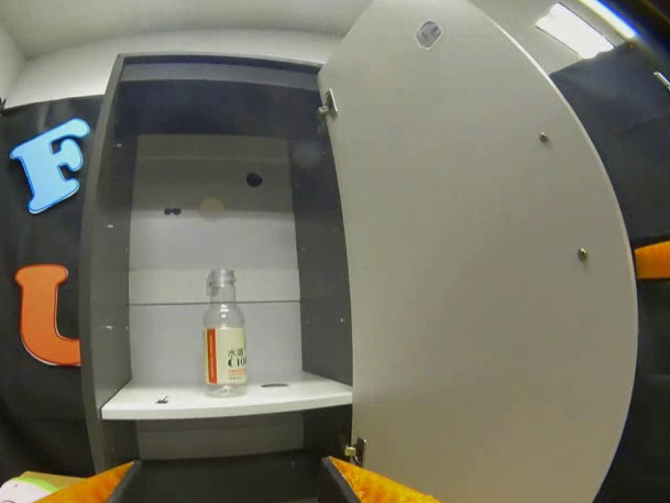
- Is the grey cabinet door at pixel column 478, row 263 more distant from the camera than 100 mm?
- yes
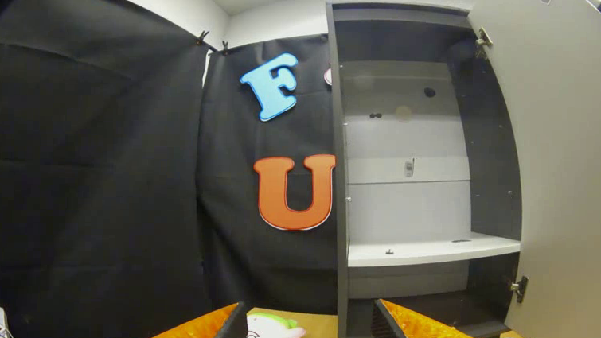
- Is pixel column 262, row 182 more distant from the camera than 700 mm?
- yes
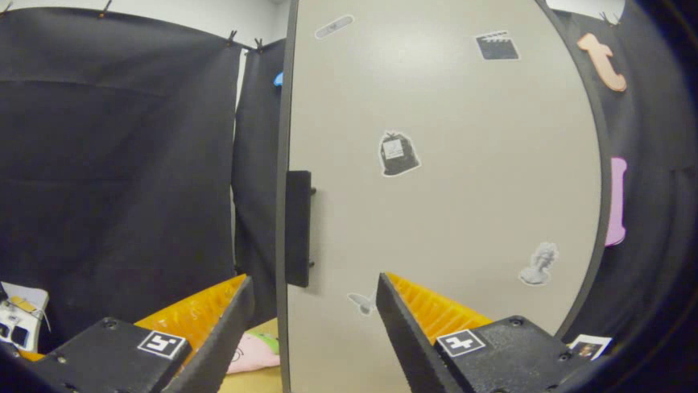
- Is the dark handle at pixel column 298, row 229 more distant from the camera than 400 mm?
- no
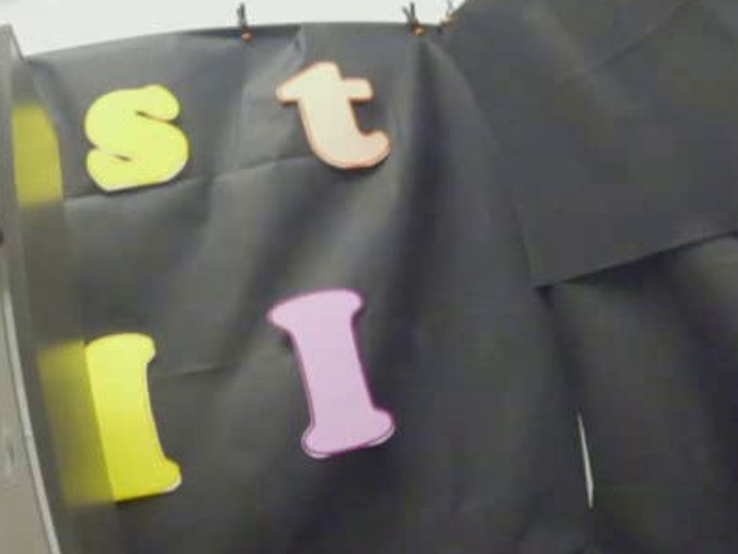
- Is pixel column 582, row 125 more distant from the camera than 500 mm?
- yes
